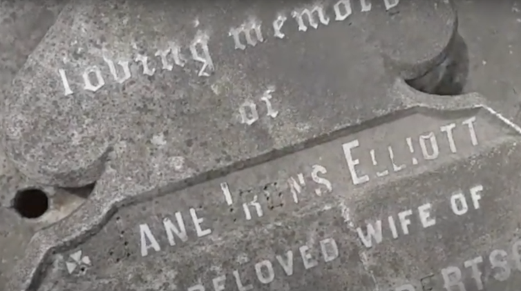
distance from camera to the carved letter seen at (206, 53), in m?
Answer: 1.42 m
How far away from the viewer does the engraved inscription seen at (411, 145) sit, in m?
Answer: 1.43 m
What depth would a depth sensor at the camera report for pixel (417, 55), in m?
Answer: 1.43 m
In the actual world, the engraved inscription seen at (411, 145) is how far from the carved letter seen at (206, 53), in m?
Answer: 0.27 m
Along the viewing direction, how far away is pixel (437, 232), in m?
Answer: 1.43 m
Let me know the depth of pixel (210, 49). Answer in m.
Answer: 1.42 m
